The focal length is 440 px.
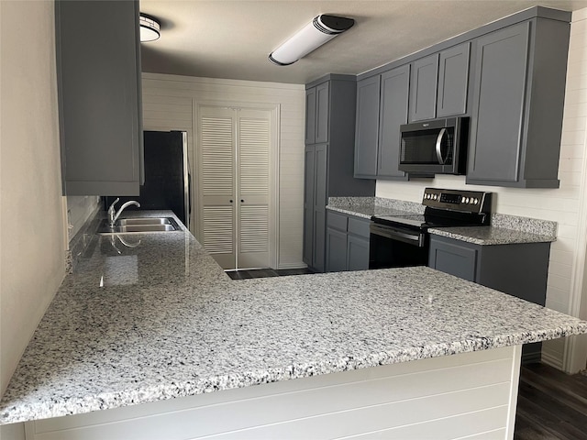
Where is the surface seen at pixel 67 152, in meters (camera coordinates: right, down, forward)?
(-0.80, -0.24, 1.57)

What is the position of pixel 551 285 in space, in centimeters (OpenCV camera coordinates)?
(176, 45, 303)

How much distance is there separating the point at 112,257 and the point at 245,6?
1780mm

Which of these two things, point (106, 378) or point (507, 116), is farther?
point (507, 116)

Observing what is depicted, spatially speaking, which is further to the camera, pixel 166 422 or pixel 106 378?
pixel 166 422

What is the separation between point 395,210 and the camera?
4695mm

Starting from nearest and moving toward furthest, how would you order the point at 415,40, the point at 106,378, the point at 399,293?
the point at 106,378
the point at 399,293
the point at 415,40

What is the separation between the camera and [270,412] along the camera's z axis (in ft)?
3.82

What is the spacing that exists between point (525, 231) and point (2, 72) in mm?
3202

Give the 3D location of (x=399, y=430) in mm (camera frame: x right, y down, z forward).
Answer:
(314, 624, 1316)

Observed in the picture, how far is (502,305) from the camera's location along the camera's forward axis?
4.67ft

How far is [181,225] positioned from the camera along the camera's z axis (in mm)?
3400

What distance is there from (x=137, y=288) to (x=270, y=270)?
4.13 metres

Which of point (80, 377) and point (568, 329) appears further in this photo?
point (568, 329)

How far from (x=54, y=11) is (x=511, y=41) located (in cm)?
271

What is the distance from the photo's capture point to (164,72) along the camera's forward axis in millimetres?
4934

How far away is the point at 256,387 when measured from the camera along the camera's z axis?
115 cm

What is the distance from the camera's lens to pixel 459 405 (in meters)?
1.40

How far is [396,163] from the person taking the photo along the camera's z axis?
14.0 ft

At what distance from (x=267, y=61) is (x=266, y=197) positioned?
1816 millimetres

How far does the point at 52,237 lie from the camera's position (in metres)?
1.40

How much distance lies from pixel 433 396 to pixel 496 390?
256mm

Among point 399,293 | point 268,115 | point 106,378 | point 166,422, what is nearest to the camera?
point 106,378
